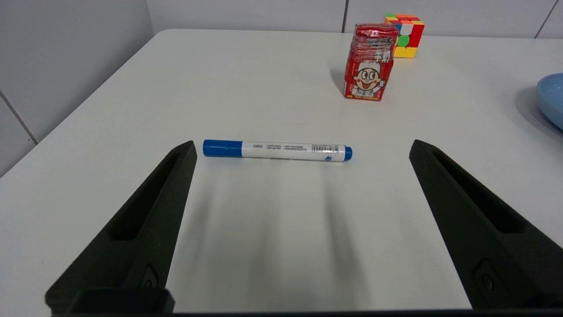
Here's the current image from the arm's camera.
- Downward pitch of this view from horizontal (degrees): 41 degrees
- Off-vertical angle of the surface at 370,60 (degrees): 6 degrees
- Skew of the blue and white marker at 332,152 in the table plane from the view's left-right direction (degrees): 3 degrees
